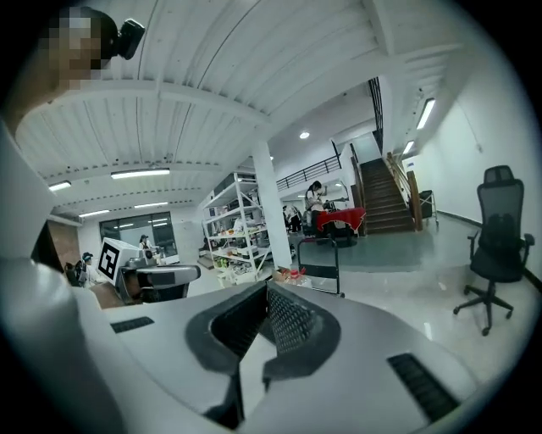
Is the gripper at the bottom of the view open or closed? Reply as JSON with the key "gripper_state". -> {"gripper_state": "closed"}
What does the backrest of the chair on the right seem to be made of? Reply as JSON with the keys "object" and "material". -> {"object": "chair backrest", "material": "mesh"}
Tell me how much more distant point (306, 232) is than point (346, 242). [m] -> 1.53 m
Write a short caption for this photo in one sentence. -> A fisheye view from a gripper shows a bright white workshop with shelves, a staircase and a black office chair.
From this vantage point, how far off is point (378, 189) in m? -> 3.44 m
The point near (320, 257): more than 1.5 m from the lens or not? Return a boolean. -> True
